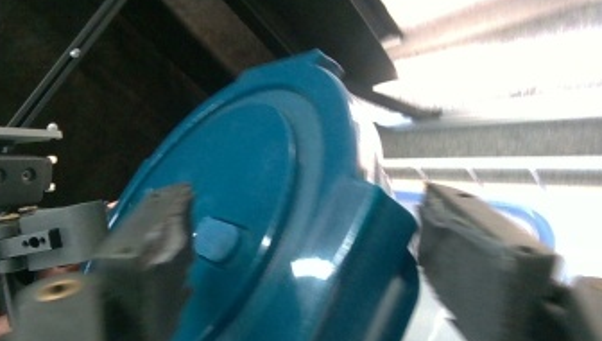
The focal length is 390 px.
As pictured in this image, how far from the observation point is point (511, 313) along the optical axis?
70mm

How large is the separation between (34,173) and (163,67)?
106.9cm

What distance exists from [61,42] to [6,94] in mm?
195

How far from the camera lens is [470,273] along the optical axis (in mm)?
79

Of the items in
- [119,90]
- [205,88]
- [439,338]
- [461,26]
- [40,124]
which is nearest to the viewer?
[439,338]

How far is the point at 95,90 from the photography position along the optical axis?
1.086 metres

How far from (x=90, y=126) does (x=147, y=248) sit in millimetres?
1177

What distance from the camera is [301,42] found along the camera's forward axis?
1.486m

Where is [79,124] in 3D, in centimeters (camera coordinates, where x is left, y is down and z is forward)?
(62.8, -13.0, 106.6)

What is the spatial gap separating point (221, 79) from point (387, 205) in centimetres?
137.0

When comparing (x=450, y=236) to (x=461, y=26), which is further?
(x=461, y=26)

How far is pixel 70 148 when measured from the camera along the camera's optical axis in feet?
3.462

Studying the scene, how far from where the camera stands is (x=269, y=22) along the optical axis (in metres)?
1.396

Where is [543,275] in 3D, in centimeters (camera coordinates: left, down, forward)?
(-4.1, 1.8, 6.8)

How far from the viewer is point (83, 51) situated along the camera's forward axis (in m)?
0.992

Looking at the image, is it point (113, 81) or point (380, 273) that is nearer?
point (380, 273)

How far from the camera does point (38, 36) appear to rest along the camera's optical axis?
3.184 feet

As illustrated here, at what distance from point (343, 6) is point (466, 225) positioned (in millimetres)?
1338

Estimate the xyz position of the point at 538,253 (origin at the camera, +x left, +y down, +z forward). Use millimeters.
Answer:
(-40, 14, 68)

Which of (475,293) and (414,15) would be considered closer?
(475,293)

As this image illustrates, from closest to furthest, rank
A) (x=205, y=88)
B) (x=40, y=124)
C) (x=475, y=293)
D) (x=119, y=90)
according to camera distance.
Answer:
(x=475, y=293)
(x=40, y=124)
(x=119, y=90)
(x=205, y=88)

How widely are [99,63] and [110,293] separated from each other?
3.923 ft

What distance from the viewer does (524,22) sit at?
1.447 metres
